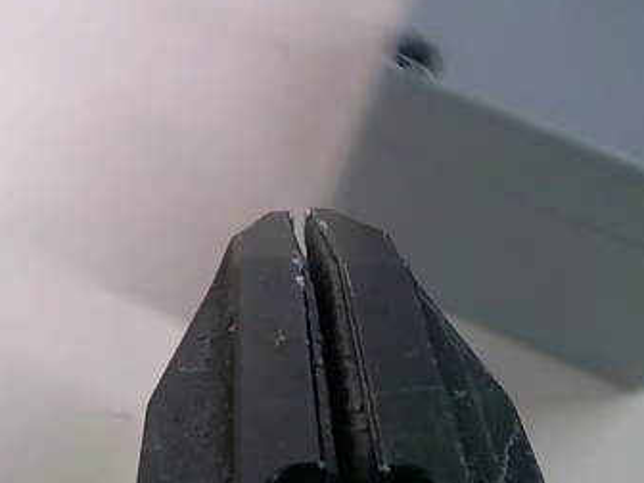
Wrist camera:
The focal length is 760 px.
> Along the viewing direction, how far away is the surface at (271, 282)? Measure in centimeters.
around 7.4 centimeters
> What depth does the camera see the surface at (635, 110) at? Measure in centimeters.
around 11.5 centimeters
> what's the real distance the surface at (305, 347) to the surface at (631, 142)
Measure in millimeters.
around 67 millimeters
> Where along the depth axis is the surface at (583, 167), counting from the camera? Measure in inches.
around 4.5 inches
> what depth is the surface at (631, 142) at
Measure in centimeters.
around 11.2 centimeters
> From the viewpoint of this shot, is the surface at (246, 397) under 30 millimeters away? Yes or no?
no
